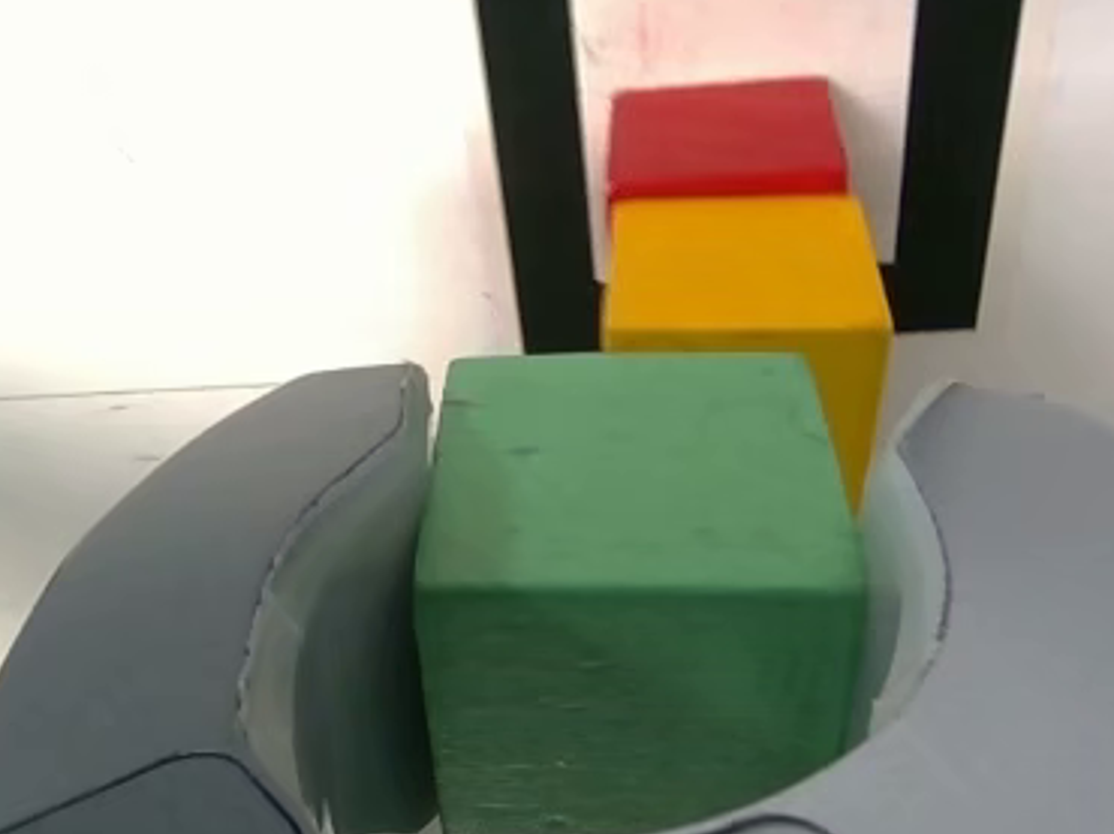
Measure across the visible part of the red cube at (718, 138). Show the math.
True span ≈ 3.9 cm
Endpoints: (610, 143), (842, 134)
Span in the image = √((842 − 610)² + (143 − 134)²) = 232 px
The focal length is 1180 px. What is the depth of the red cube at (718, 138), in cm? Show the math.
Distance = focal length × true span ÷ span in the image = 1180 × 3.9 ÷ 232 = 19.8 cm
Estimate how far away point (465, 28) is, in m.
0.22
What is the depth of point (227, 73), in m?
0.23
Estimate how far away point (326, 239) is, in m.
0.26
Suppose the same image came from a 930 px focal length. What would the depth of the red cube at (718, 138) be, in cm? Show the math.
Distance = focal length × true span ÷ span in the image = 930 × 3.9 ÷ 232 = 15.6 cm
